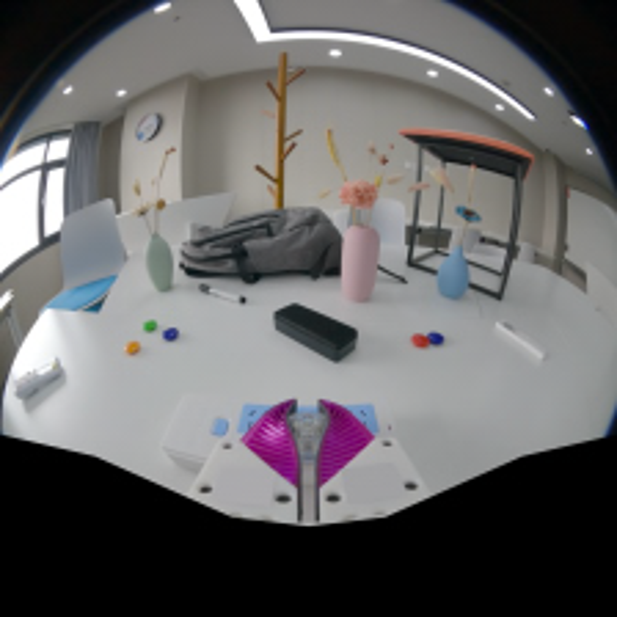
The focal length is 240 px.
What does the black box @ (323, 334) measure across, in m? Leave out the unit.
0.056
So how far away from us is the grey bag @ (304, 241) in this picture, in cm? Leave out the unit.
58.9
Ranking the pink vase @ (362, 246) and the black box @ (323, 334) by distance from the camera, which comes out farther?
pink vase
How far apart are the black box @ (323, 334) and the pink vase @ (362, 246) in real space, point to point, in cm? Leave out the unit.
21.1
